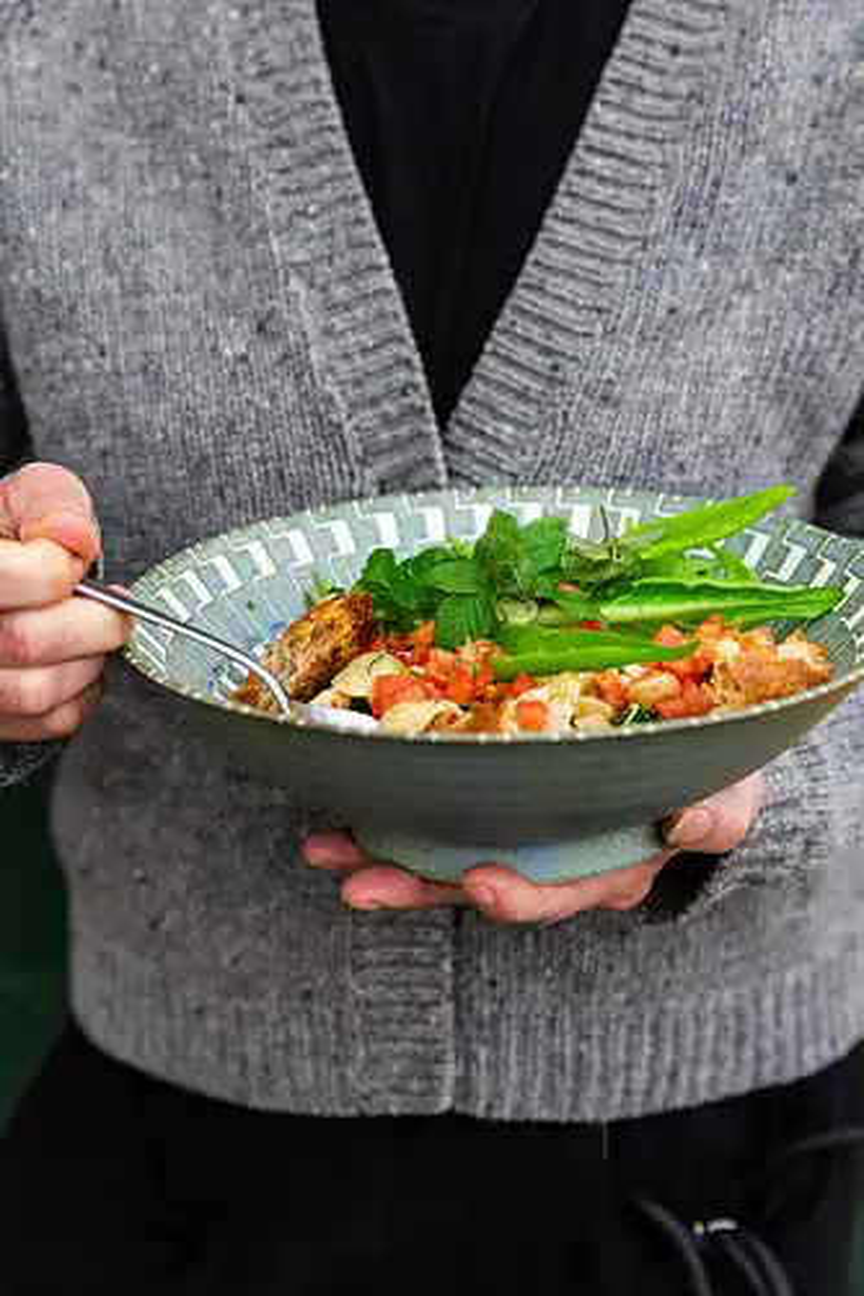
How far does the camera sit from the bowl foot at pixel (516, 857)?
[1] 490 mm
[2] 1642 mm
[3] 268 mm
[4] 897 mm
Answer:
4
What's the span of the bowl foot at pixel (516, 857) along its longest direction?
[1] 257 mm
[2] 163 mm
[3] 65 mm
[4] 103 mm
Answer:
4
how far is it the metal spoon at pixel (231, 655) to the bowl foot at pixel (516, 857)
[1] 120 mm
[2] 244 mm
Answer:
1
